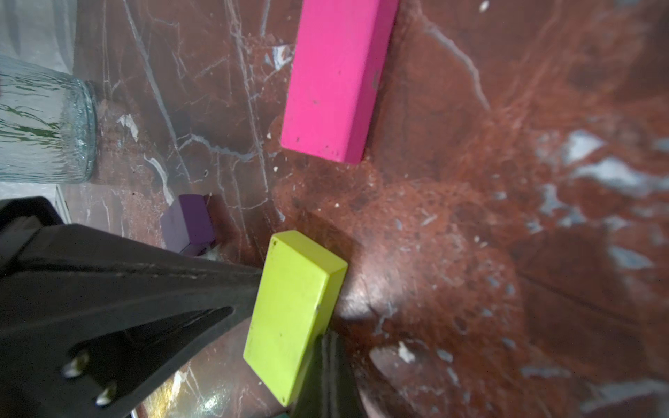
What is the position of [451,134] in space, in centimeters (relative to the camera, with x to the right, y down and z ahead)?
(3.7, -2.1, 7.0)

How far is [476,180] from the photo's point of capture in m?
0.067

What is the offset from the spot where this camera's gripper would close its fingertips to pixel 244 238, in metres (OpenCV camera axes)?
(-0.045, -0.036, 0.032)

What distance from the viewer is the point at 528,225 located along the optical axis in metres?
0.061

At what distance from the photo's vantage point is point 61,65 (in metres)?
0.337

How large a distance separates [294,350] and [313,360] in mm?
14

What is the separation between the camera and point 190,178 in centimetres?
15.6

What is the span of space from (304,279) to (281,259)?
12mm

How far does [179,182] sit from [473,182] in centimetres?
17.5

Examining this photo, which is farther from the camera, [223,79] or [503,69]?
[223,79]

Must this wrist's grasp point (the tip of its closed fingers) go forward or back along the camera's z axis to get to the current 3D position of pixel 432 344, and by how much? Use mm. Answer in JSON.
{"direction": "back", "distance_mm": 19}

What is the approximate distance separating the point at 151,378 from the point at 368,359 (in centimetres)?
8.8

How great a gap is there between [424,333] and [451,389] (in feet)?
0.055

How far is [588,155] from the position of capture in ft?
0.179

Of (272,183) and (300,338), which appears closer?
(300,338)

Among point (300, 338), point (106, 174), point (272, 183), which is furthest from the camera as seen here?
point (106, 174)

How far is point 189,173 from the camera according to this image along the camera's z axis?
0.156 metres

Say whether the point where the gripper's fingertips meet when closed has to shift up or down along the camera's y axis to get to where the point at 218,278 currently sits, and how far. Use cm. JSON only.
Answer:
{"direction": "up", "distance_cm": 2.4}

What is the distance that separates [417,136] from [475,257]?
3.8cm

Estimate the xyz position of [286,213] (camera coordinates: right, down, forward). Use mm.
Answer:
(-19, 1, 108)

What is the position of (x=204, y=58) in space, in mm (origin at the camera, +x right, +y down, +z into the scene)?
(-73, -85, 140)

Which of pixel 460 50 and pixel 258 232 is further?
pixel 258 232

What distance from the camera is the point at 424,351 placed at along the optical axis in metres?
0.077

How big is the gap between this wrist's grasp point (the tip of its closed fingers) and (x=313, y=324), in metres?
0.017

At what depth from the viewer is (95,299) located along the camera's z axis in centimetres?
7.2

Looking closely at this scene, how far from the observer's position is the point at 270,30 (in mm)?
109

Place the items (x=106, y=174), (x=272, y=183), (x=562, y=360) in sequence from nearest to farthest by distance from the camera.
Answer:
(x=562, y=360) < (x=272, y=183) < (x=106, y=174)
